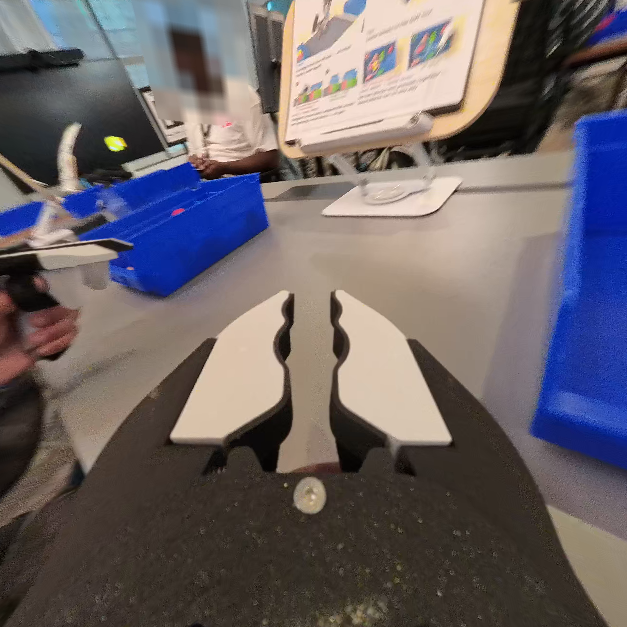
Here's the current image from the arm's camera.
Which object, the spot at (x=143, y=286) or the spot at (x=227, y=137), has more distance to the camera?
I'd go with the spot at (x=227, y=137).
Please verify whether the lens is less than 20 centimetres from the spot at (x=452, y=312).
No
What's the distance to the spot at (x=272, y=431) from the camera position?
The camera is 7.1 centimetres from the spot at (x=272, y=431).
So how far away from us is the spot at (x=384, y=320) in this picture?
Estimated at 10.4 centimetres.
